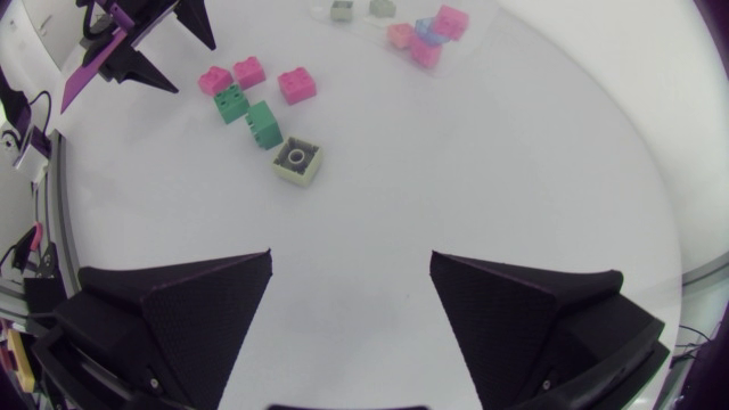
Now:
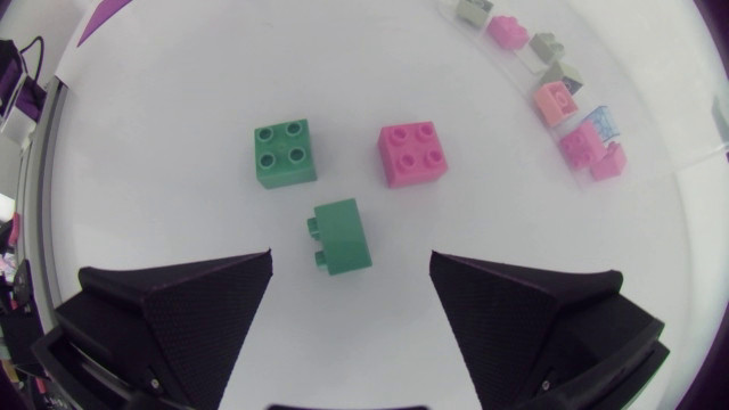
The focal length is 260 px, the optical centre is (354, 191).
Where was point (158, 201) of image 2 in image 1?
[162, 156]
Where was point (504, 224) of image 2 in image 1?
[366, 104]
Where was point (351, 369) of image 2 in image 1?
[287, 201]
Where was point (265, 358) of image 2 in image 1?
[234, 212]
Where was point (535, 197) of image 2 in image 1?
[389, 87]
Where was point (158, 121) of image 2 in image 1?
[155, 121]
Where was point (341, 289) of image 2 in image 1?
[271, 156]
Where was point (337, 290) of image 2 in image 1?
[270, 158]
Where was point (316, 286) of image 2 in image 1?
[257, 159]
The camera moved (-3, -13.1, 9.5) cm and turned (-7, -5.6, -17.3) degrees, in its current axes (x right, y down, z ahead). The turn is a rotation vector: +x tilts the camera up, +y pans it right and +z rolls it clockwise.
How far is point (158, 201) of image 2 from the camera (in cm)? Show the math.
In image 1: (162, 156)
Lens distortion: too large to triangulate
Estimated depth ~ 14.1 cm
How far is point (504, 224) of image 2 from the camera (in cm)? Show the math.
In image 1: (366, 104)
Lens distortion: too large to triangulate
Estimated depth ~ 14.8 cm
